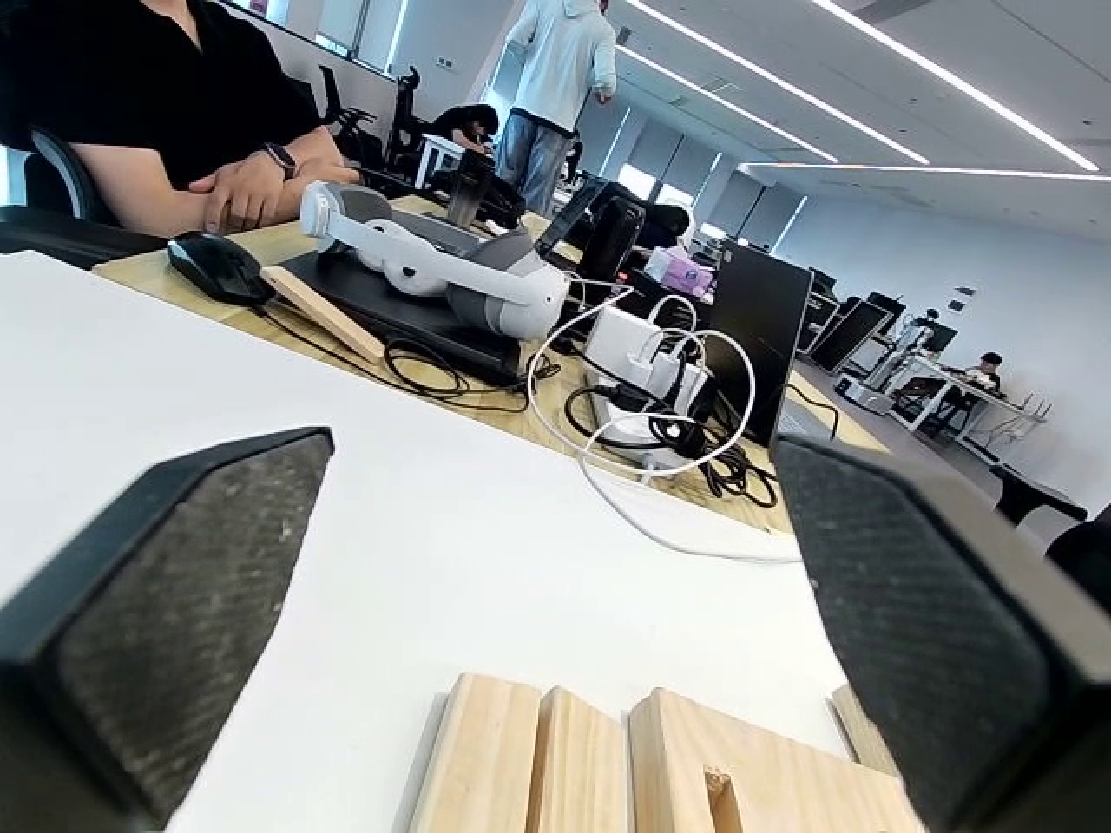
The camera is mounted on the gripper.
- If this photo were flipped left-to-right, would the headset be to the left or right of the mouse?
- Left.
- To slide the headset away from the mouse, which way should I push it, left or right, from the camera's view?
- Right.
